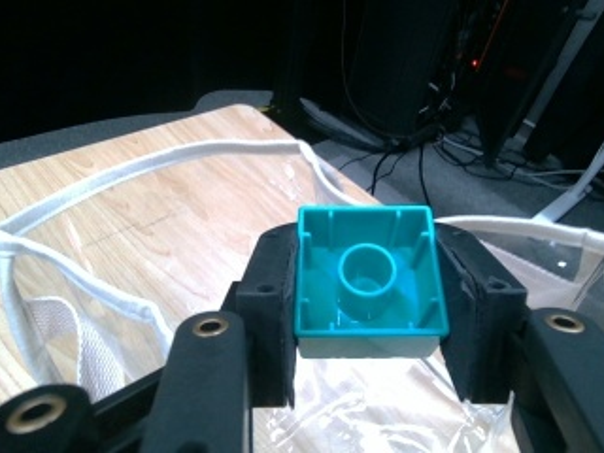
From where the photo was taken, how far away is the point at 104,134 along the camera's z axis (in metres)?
1.500

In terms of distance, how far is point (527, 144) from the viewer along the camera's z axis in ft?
6.086

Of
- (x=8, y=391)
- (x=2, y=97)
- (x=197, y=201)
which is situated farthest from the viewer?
(x=2, y=97)

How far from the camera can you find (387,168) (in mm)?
1668

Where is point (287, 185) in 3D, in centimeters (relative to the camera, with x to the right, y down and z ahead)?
(-1.6, -5.0, 50.5)

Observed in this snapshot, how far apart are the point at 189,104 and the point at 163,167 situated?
1420 mm

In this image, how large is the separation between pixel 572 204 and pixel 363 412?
1677 mm

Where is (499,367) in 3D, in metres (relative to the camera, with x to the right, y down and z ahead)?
(0.036, 0.025, 0.071)

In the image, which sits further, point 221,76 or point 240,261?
point 221,76

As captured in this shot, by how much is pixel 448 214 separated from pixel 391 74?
0.561 meters

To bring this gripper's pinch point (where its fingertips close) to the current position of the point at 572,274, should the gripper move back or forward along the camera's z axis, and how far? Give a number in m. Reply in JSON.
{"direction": "forward", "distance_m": 0.103}

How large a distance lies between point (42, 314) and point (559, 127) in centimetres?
202.4

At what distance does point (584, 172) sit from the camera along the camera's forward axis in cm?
157.6

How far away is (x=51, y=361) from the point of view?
8.45 inches

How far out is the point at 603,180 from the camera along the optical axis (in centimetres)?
171.8

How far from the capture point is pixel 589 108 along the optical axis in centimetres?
161.8

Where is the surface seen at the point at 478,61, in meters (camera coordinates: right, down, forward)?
(0.803, -0.751, 1.805)

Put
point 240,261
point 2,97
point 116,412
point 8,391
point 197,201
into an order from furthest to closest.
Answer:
point 2,97, point 197,201, point 240,261, point 8,391, point 116,412

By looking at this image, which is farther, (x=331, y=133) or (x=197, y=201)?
(x=331, y=133)

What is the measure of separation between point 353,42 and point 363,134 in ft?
1.204

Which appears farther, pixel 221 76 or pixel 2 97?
pixel 221 76

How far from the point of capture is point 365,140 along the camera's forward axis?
5.582ft

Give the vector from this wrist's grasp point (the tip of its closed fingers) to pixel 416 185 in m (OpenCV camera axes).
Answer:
(0.442, -0.169, 1.501)

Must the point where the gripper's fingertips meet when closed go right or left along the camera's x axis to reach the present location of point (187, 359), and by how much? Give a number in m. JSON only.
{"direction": "left", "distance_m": 0.033}

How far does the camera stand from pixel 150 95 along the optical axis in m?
1.478

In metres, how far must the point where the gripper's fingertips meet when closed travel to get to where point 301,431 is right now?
0.242

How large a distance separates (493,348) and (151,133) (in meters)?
0.546
